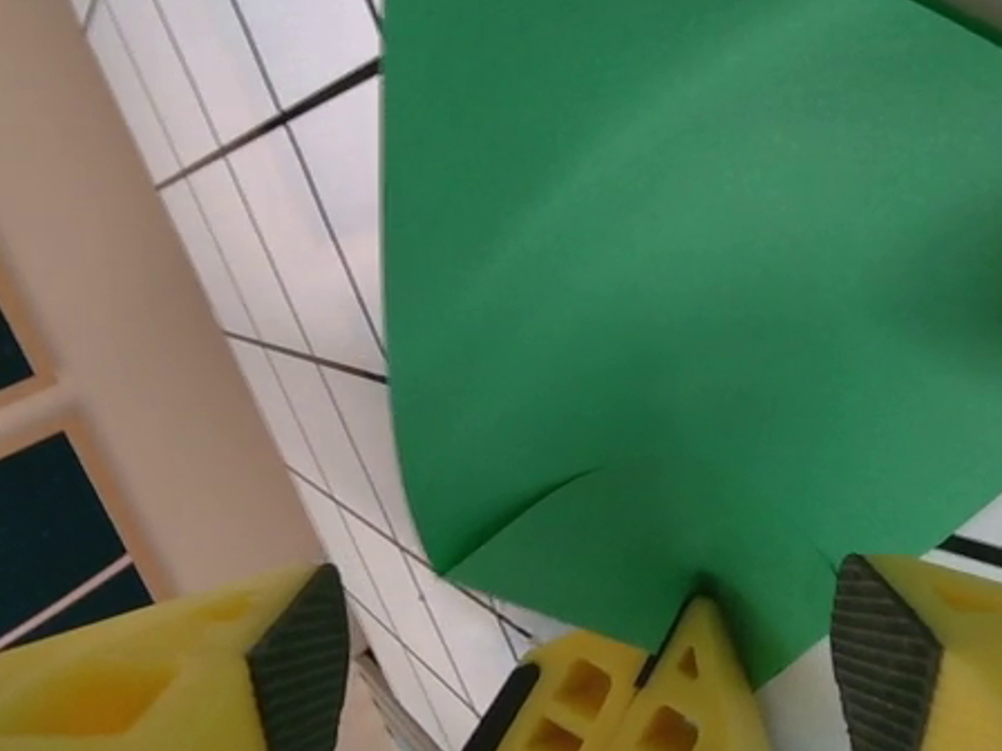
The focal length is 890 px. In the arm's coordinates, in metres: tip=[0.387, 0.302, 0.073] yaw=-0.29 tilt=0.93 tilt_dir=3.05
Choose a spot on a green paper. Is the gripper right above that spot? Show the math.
Green paper: pixel (766, 262)
Spot straight below the gripper: (910, 378)
Offset right in the image ≈ -0.022 m
Offset up in the image ≈ 0.010 m
Image right, in the arm's axes = (cos(yaw), sin(yaw)) = (cos(-0.29), sin(-0.29)) = (0.958, -0.286)
Image up, in the arm's axes = (-sin(yaw), cos(yaw)) = (0.286, 0.958)
Move = offset right × image right + offset up × image up = -0.022 × (0.958, -0.286) + 0.010 × (0.286, 0.958) = (-0.018, 0.016) m
New position = tip + move = (0.387, 0.302) + (-0.018, 0.016) = (0.369, 0.318) m
Distance to move = √((-0.018)² + 0.016²) = 0.024 m
Lined up (within 0.02 m)? 0.024 ≥ 0.02, so no
